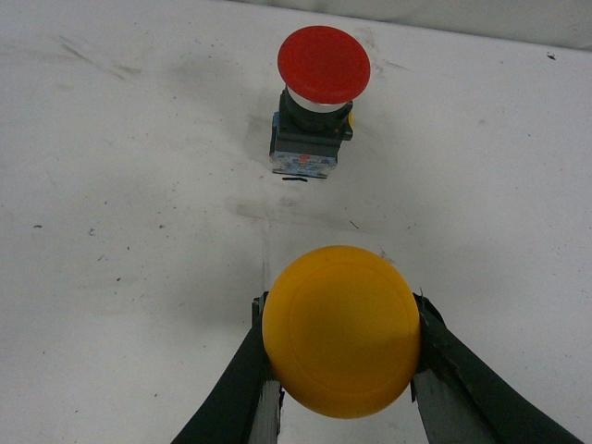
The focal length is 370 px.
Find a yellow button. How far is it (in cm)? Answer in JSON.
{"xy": [342, 316], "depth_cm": 8.2}
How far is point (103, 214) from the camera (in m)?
0.19
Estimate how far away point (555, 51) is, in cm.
28.0
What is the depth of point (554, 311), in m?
0.21
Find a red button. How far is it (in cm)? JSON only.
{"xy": [324, 64], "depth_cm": 15.2}
